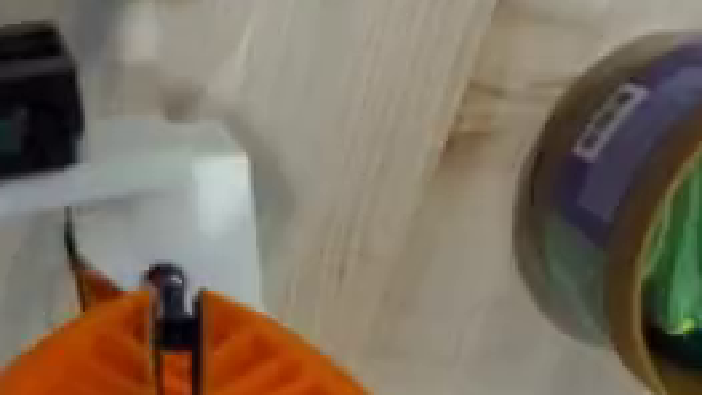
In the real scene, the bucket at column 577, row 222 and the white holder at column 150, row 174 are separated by 23 centimeters, point to point.
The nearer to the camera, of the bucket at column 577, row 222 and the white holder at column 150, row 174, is the white holder.
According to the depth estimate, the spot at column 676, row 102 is 36 centimeters from the camera.
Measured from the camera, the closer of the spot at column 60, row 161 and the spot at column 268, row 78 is the spot at column 60, row 161.
